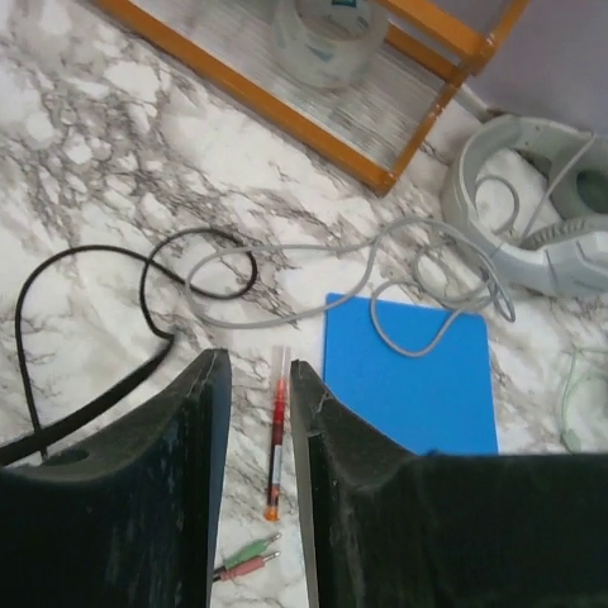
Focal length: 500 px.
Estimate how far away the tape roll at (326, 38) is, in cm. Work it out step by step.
True size ≈ 10.6 cm
Opposite edges: (274, 44), (381, 44)
Size in pixels = 381 − 274 = 107 px
Depth = focal length × true size / size in pixels = 500 × 10.6 / 107 = 49.5 cm
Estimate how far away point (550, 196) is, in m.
0.538
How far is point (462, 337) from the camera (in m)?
0.469
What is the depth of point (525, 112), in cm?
54.1
